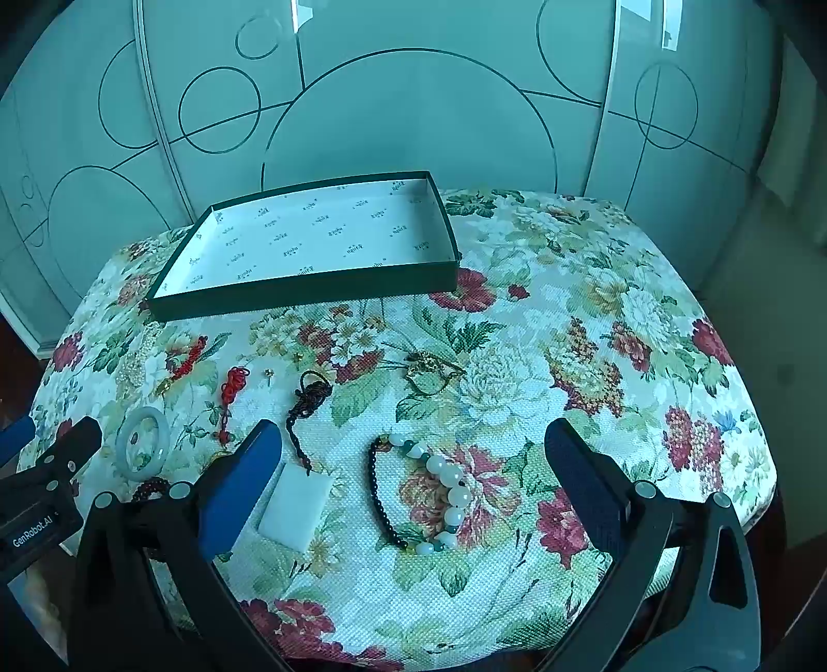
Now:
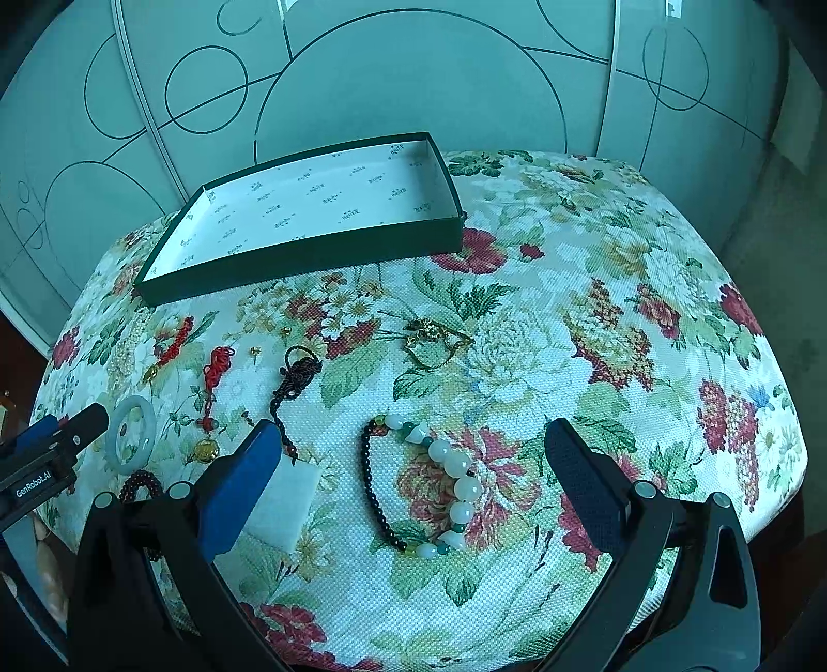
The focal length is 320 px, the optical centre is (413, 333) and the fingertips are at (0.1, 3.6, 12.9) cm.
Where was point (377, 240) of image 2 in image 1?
[380, 278]
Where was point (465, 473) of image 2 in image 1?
[457, 483]
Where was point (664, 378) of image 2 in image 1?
[632, 405]
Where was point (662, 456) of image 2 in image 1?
[628, 472]
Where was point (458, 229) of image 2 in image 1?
[453, 271]
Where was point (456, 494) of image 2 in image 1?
[449, 501]
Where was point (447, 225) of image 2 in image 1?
[444, 267]
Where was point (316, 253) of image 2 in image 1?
[324, 286]
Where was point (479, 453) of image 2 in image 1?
[468, 467]
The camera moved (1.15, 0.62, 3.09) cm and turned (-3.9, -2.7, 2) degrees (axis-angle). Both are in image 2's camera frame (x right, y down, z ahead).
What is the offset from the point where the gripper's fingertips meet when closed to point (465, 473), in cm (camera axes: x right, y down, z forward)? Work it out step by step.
Match in image 1: (457, 483)
Lens distortion: too large to triangulate
Depth ≈ 14.6 cm
Right of the camera ≈ 2.5 cm
Down from the camera ≈ 6.9 cm
From the fingertips = (right, down, depth) − fingertips = (2.5, 6.9, 14.6) − (0.1, 3.6, 12.9) = (2.4, 3.3, 1.7) cm
Between the fingers? no
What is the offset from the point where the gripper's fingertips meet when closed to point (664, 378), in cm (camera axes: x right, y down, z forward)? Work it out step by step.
Match in image 1: (632, 405)
Lens distortion: too large to triangulate
Depth ≈ 17.1 cm
Right of the camera ≈ 17.5 cm
Down from the camera ≈ 3.1 cm
From the fingertips = (right, down, depth) − fingertips = (17.5, 3.1, 17.1) − (0.1, 3.6, 12.9) = (17.4, -0.5, 4.2) cm
Between the fingers? no
